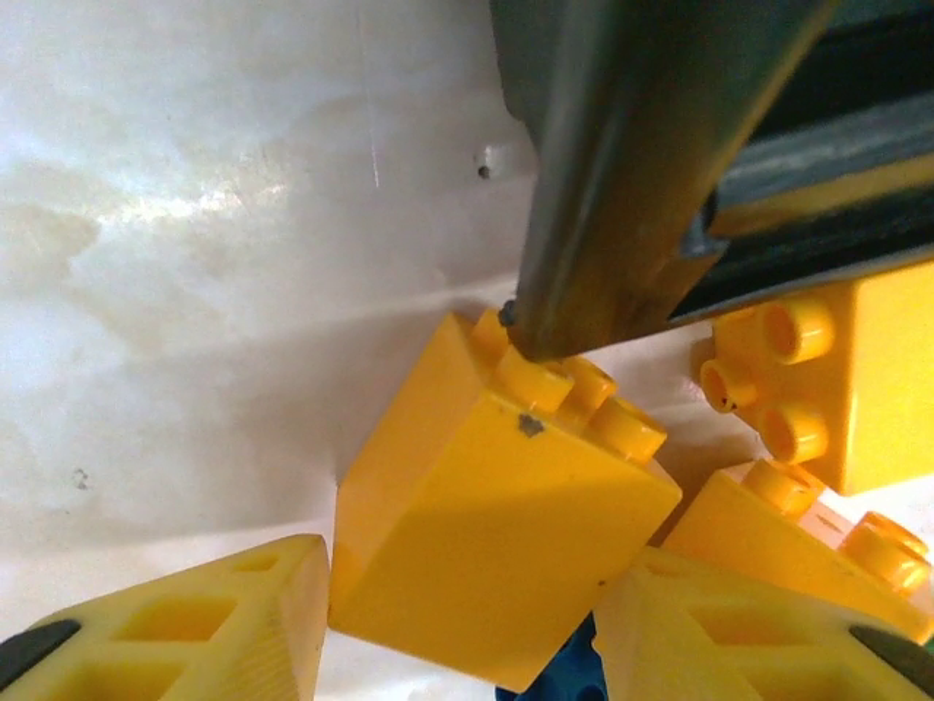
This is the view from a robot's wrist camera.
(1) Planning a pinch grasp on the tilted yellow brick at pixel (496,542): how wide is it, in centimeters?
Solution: 4.3 cm.
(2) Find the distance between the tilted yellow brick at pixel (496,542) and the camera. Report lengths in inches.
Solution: 3.1 in.
